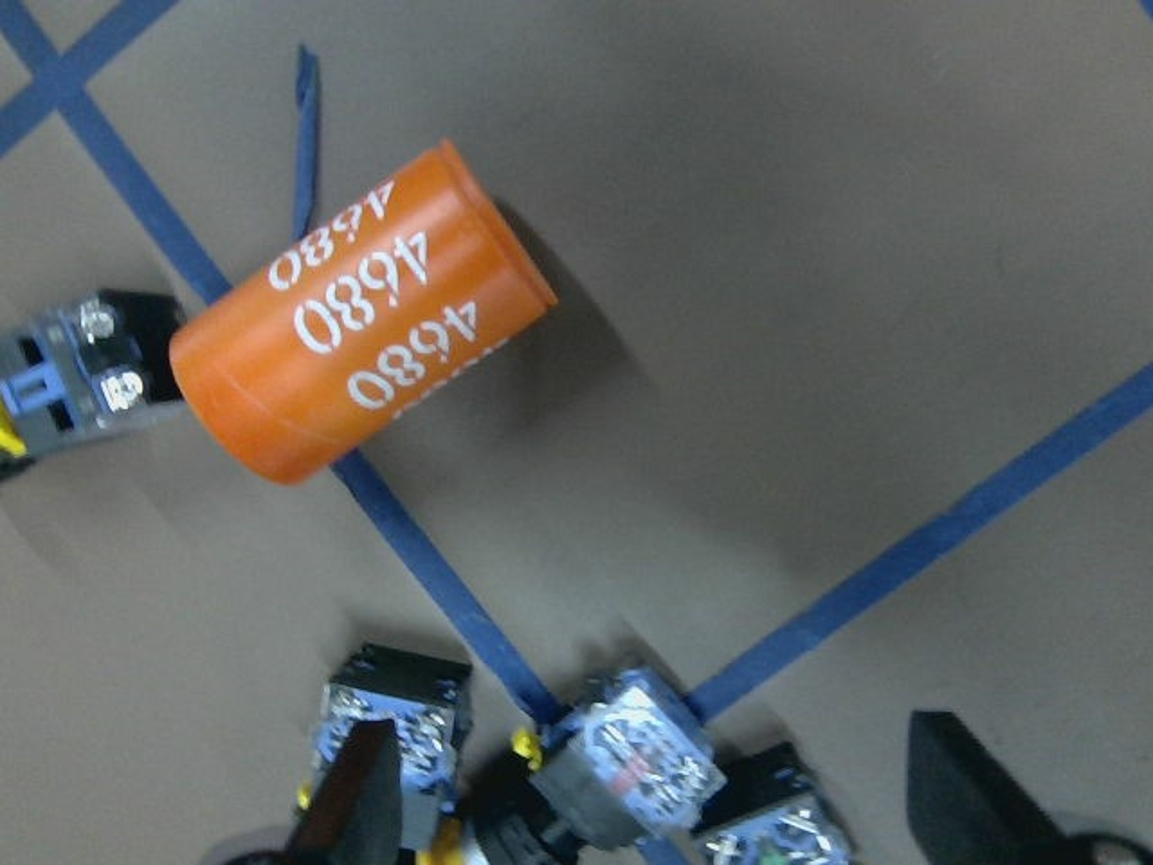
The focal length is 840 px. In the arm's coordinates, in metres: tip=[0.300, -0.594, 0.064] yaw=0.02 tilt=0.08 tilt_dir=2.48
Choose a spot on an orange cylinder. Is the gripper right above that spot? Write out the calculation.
Orange cylinder: at (370, 314)
Spot straight below the gripper: (645, 626)
Offset right in the picture ≈ -0.058 m
Offset up in the picture ≈ 0.084 m
Picture right, in the arm's axes = (cos(yaw), sin(yaw)) = (cos(0.02), sin(0.02)) = (1.000, 0.020)
Picture up, in the arm's axes = (-sin(yaw), cos(yaw)) = (-0.020, 1.000)
Move = offset right × picture right + offset up × picture up = -0.058 × (1.000, 0.020) + 0.084 × (-0.020, 1.000) = (-0.060, 0.083) m
Target = tip + move = (0.300, -0.594) + (-0.060, 0.083) = (0.240, -0.511) m
Distance to move = √((-0.060)² + 0.083²) = 0.102 m
Lined up (within 0.02 m)? 0.102 ≥ 0.02, so no
